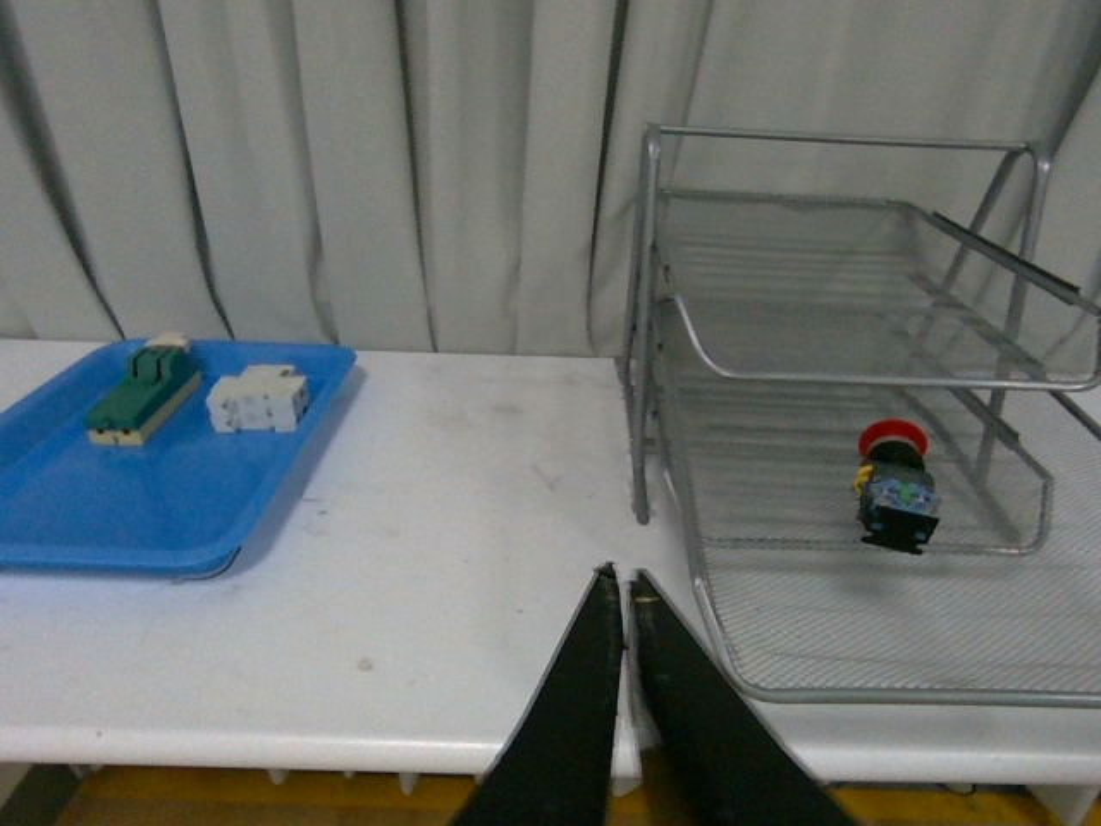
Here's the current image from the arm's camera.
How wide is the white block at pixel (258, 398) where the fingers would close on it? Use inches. 3.3 in
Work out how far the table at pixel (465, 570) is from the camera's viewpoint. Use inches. 18.4 in
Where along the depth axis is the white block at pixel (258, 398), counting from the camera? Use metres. 0.582 m
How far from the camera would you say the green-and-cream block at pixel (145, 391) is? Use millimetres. 608 mm
